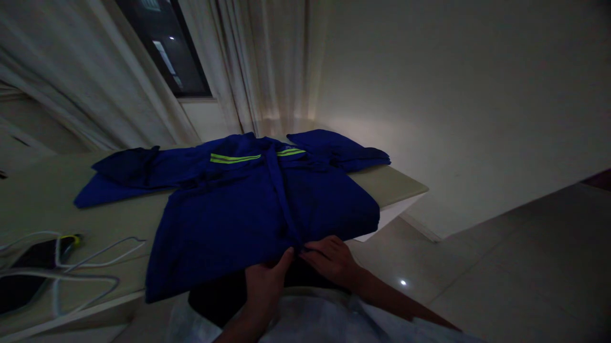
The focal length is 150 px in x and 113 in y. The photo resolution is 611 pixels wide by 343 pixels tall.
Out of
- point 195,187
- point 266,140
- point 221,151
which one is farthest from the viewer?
point 266,140

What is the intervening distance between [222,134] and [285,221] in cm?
142.0

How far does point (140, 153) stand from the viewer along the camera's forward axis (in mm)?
595

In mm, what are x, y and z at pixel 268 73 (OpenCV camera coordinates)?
(-272, -1037, 1247)

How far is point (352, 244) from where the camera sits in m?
1.014

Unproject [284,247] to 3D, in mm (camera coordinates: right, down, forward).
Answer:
(-37, 238, 328)

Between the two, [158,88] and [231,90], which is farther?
[231,90]

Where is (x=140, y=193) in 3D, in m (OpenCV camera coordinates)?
(-0.485, 0.105, 0.446)

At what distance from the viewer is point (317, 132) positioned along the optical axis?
96.4 cm

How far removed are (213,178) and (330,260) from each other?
0.477 m

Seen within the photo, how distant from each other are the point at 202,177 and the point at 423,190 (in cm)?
80.5

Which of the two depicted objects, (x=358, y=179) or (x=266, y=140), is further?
(x=266, y=140)

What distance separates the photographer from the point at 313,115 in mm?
1728

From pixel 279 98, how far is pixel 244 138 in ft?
3.271

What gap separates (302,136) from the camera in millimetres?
902

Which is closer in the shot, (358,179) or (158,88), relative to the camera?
(358,179)

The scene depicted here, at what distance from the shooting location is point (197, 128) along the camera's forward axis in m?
1.345

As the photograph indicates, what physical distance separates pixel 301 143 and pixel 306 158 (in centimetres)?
17.8

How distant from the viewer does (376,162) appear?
0.684 meters

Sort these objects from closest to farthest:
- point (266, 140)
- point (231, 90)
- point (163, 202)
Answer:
point (163, 202), point (266, 140), point (231, 90)

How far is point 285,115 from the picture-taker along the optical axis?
1.574 metres

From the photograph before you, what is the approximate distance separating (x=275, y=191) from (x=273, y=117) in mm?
1289

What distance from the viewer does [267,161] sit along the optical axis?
640mm
